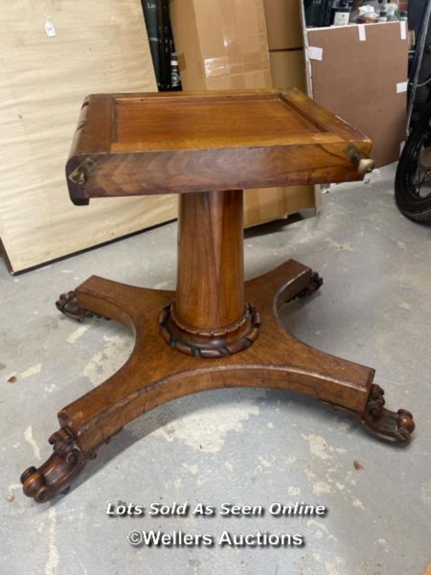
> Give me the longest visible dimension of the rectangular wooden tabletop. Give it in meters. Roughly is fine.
0.5 m
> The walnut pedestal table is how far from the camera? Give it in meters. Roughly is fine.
1.3 m
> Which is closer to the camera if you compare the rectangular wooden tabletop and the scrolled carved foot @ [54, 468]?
The rectangular wooden tabletop
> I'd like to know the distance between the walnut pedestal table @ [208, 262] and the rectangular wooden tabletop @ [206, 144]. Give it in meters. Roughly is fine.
0.3 m
